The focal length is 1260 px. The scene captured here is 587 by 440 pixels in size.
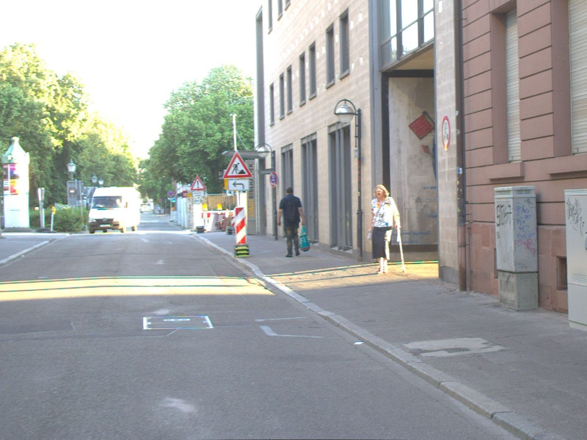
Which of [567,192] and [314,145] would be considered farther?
[314,145]

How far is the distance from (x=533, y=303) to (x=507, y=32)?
426 cm

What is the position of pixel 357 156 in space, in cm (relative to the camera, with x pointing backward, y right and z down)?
(-3239, 164, -164)

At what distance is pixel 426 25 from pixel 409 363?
12607 mm

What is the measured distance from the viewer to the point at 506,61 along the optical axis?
1785cm

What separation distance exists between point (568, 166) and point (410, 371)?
14.1 feet

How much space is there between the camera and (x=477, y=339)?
13258 mm

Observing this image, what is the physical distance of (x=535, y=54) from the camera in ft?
53.2

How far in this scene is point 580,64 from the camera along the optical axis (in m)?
15.2

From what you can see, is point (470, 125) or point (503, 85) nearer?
point (503, 85)

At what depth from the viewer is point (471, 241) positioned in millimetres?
19064

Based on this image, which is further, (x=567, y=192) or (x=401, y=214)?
(x=401, y=214)

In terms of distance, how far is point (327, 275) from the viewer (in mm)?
24965

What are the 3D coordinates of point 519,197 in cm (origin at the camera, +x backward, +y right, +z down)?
(-1561, 281, -28)

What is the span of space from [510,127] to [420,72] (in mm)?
10009

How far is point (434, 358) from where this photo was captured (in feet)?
39.6

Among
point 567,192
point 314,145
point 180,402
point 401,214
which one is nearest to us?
point 180,402

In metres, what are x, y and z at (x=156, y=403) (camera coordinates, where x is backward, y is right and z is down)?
(-9.60, -1.05, 1.40)

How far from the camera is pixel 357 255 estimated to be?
31.0 metres

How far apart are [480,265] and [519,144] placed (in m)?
2.15

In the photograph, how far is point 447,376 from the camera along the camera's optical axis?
35.8 ft

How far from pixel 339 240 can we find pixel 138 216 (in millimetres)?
35325

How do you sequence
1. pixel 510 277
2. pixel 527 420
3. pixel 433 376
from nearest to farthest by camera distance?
pixel 527 420, pixel 433 376, pixel 510 277
